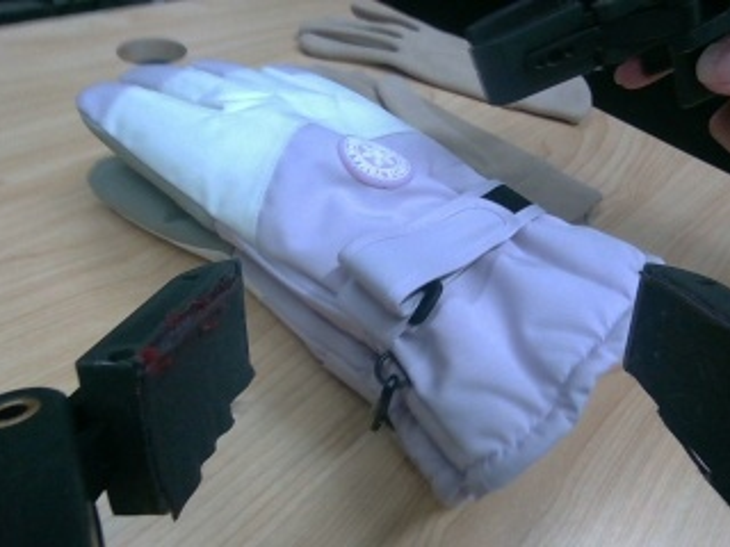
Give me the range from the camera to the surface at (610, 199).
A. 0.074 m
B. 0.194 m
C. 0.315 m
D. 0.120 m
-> C
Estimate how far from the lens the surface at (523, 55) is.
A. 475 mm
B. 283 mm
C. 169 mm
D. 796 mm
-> C
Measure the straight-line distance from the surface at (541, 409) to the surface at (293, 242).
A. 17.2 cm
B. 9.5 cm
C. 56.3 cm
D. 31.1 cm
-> B
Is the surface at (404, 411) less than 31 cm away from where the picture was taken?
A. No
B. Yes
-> B
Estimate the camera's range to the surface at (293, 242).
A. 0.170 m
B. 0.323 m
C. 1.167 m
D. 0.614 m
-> A
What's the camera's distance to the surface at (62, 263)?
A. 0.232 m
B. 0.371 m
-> A
